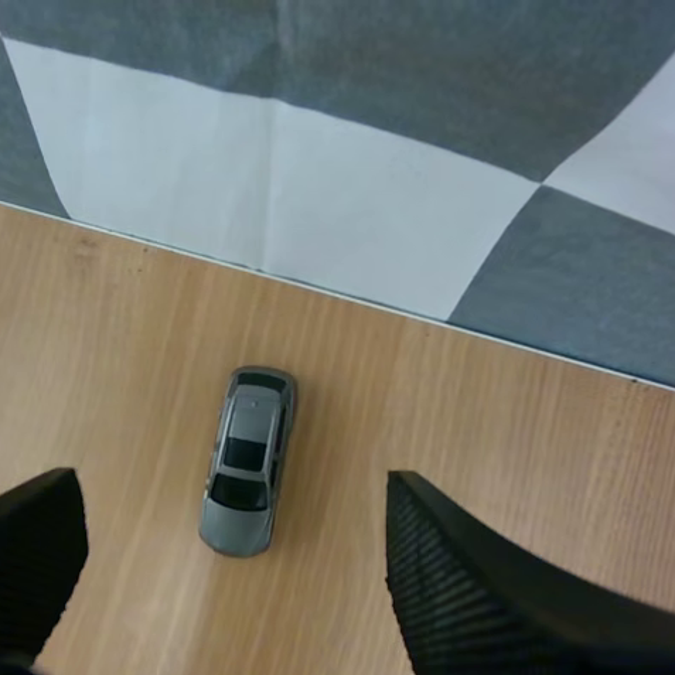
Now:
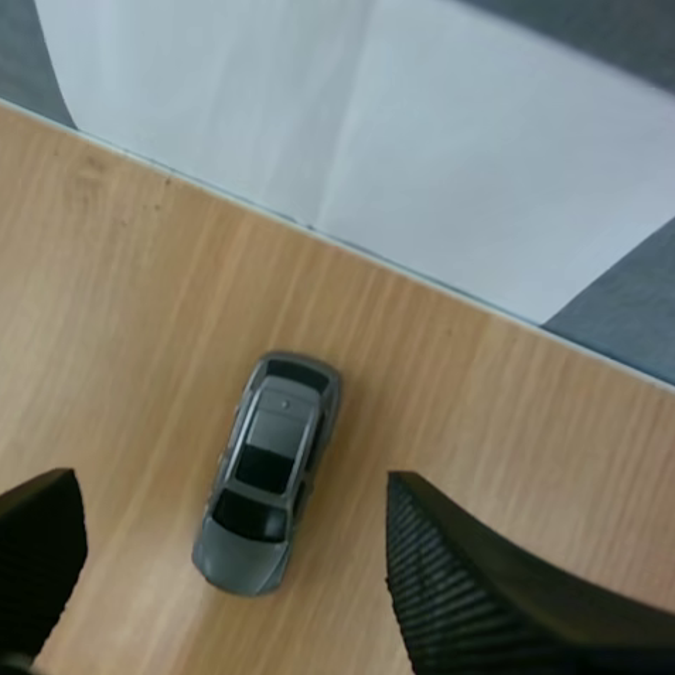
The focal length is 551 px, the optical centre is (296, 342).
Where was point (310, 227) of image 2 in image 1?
[259, 270]
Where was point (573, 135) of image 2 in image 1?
[418, 188]
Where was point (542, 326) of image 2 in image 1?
[446, 321]
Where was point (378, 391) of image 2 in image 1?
[327, 388]
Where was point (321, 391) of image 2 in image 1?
[281, 391]
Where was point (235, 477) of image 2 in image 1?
[224, 463]
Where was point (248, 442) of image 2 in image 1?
[230, 435]
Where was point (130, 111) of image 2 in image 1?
[112, 201]
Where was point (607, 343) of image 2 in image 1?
[496, 327]
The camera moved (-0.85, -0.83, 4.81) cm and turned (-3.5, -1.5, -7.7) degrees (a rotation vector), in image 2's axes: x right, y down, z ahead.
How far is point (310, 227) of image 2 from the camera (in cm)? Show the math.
Match in image 1: (259, 270)
Lens distortion: small
With the camera's turn undone = (259, 270) rotated by (3.5, 1.5, 7.7) degrees = (285, 232)
Parallax in x = 285 - 310 = -25 px
Pixels from centre = 285 - 296 = -11 px
Depth = (focal length * move right - pixels from centre * move ahead) / parallax = (551 * (-0.85) - (-11) * 4.81) / (-25) = (-468.35 - (-52.91)) / (-25) = -415.44 / (-25) = 16.6 cm
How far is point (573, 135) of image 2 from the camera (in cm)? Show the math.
Match in image 1: (418, 188)
Lens distortion: small
With the camera's turn undone = (418, 188) rotated by (3.5, 1.5, 7.7) degrees = (458, 169)
Parallax in x = 458 - 573 = -115 px
Pixels from centre = 458 - 296 = 162 px
Depth = (focal length * move right - pixels from centre * move ahead) / parallax = (551 * (-0.85) - 162 * 4.81) / (-115) = (-468.35 - 779.22) / (-115) = -1247.57 / (-115) = 10.8 cm
